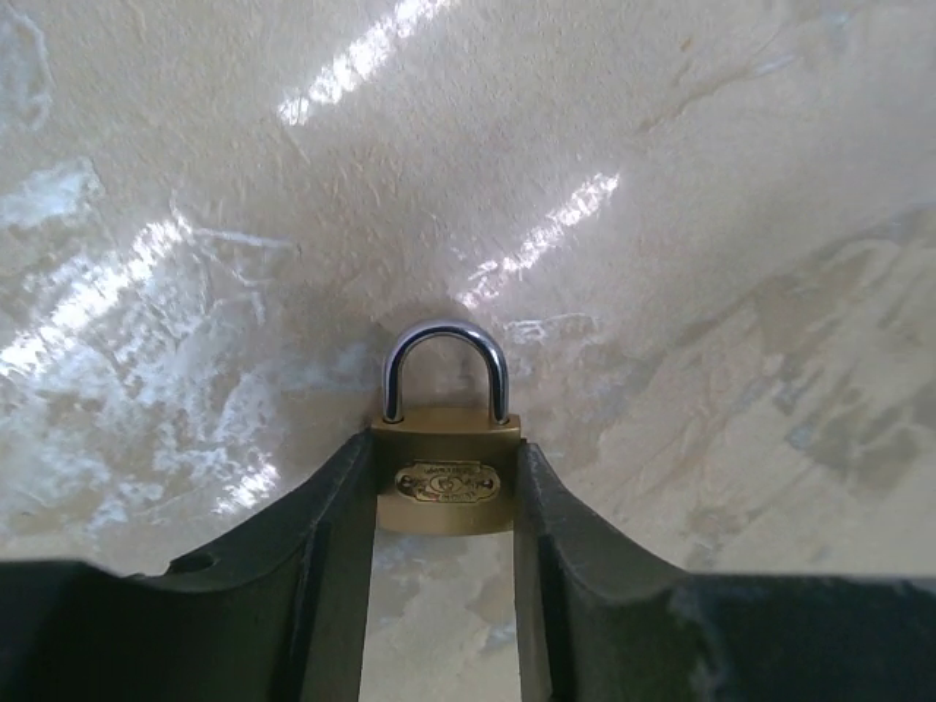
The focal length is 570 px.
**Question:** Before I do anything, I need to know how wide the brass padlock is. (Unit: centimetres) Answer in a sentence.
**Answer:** I'd put it at 3.6 cm.

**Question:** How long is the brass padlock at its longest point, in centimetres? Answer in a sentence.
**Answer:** I'd put the brass padlock at 5.6 cm.

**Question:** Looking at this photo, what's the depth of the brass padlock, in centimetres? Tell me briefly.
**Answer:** Close to 14.2 cm.

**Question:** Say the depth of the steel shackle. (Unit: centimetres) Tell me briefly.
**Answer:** Approximately 13.9 cm.

